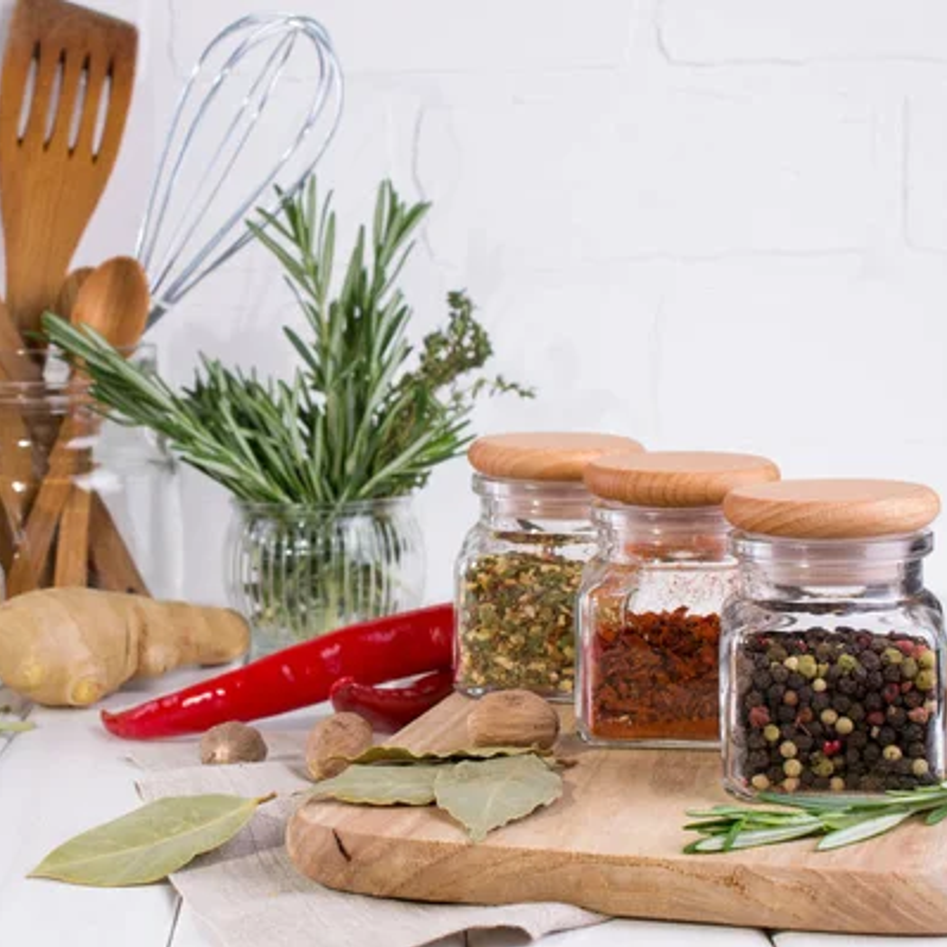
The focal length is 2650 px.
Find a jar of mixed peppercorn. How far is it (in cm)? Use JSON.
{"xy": [834, 642], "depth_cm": 75.3}
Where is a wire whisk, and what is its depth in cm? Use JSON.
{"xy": [214, 157], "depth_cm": 109.0}
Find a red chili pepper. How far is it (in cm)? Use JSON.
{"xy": [297, 675], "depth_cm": 91.9}
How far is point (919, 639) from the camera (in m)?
0.76
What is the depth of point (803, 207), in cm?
109.3
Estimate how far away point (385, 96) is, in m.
1.09
